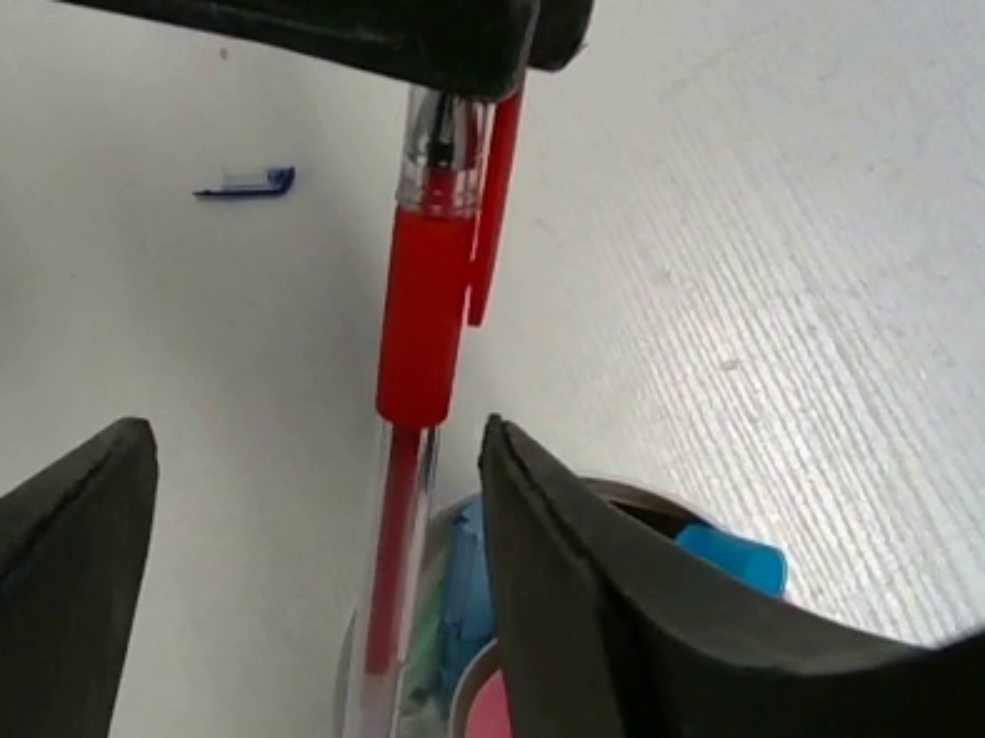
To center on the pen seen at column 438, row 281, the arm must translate right.
